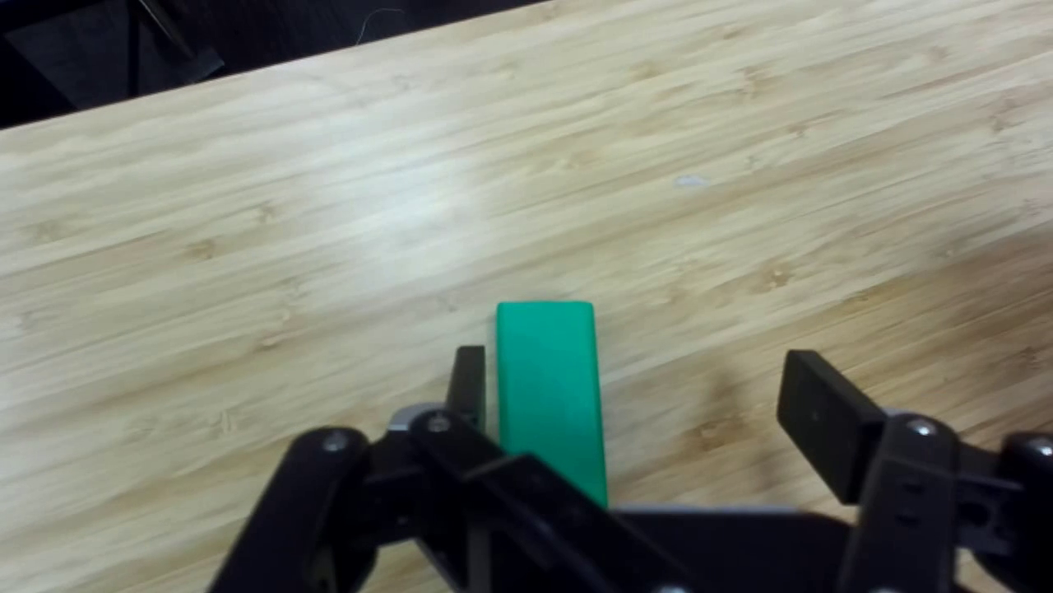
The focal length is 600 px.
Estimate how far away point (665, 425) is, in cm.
18.2
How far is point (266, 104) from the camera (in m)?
0.20
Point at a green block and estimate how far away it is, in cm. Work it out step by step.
Position in the image: (549, 391)
Edges: (497, 408), (600, 401)
Size in pixels = √((600 − 497)² + (408 − 401)²) = 103 px
True size ≈ 2.9 cm
Distance from the camera = focal length × true size ÷ size in pixels = 600 × 2.9 ÷ 103 = 16.9 cm
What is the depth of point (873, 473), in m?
0.10
